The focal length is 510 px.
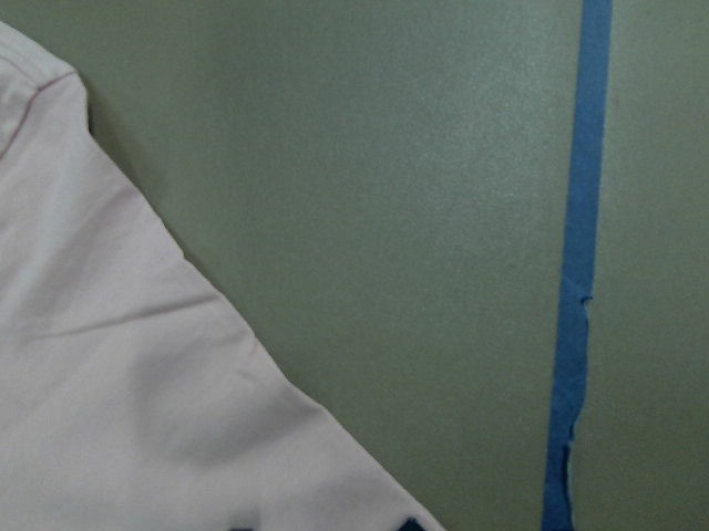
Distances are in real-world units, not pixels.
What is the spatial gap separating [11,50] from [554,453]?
9.49 inches

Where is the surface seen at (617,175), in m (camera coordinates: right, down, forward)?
(0.086, -0.029, 0.168)

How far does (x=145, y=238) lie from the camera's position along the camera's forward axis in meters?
0.178

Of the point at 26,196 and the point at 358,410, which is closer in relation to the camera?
the point at 358,410

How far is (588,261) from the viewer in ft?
0.538

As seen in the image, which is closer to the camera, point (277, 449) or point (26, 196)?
point (277, 449)

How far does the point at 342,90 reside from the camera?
0.597ft

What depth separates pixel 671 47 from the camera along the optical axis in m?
0.175

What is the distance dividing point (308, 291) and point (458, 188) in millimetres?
61

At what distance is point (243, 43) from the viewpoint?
189mm

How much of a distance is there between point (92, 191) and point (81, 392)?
70 mm

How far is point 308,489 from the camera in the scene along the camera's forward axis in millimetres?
158

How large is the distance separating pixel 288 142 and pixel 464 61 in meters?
0.068

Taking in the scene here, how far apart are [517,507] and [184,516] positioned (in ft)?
0.336

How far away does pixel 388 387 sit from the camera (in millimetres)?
162

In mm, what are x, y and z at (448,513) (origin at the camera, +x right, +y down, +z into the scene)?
(28, 75, 154)

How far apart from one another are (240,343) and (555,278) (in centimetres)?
10.4

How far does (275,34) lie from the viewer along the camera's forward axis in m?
0.188

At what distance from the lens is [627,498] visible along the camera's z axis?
0.493 ft

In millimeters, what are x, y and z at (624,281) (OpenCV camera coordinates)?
(85, 6, 162)

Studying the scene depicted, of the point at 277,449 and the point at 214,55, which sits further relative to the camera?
the point at 214,55
